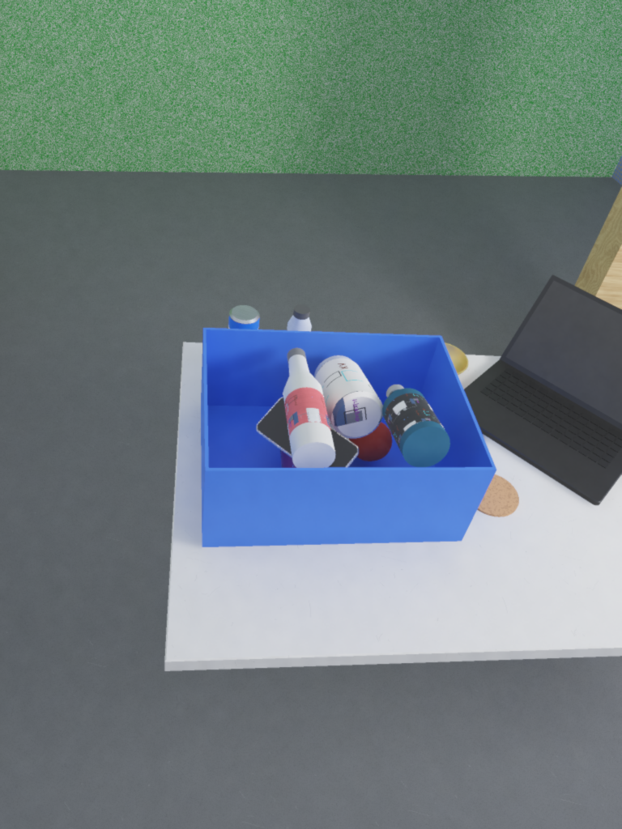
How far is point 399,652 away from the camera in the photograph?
90.9 cm

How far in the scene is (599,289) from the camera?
6.810 feet

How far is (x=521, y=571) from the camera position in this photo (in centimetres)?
103.1

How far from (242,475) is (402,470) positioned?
8.51 inches

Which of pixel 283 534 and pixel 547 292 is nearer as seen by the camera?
pixel 283 534

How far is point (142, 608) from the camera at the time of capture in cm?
170.2

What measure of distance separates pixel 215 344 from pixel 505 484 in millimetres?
541

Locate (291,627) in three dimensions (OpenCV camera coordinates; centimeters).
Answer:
(-2.6, 28.8, 91.3)

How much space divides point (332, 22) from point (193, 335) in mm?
1722

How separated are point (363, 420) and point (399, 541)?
19.3cm

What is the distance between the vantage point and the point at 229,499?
915mm

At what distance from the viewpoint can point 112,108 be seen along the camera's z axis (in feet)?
10.286

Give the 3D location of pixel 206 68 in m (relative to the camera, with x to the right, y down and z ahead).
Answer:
(-0.480, -1.595, 3.121)

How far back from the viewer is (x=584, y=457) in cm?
121.4

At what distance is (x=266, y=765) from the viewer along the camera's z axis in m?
1.477

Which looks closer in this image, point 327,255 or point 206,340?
point 206,340

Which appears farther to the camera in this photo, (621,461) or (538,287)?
(538,287)
